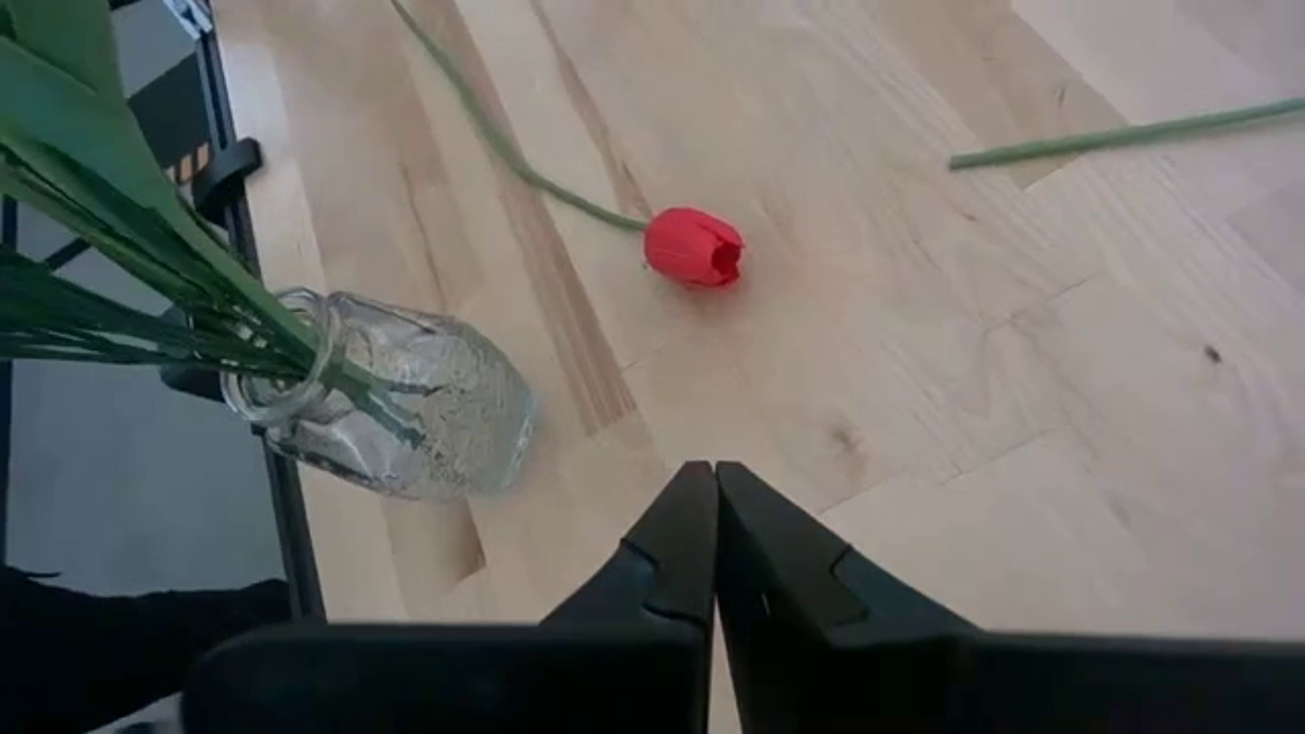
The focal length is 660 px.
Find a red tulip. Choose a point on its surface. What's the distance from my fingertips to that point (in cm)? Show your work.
Where the fingertips would meet: at (717, 482), depth ≈ 10.9 cm
Red tulip: at (690, 241), depth ≈ 28.1 cm
Forward = object depth - fingertip depth = 28.1 - 10.9 = 17.2 cm
Right of the fingertips ≈ 0.5 cm
Down from the fingertips ≈ -7.3 cm
Straight-line distance = √(forward² + right² + down²) = √(17.2² + 0.5² + (-7.3)²) = 18.7 cm
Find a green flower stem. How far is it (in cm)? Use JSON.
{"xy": [1144, 133], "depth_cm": 26.4}
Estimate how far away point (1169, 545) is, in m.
0.223
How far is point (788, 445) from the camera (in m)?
0.275
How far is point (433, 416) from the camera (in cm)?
23.0
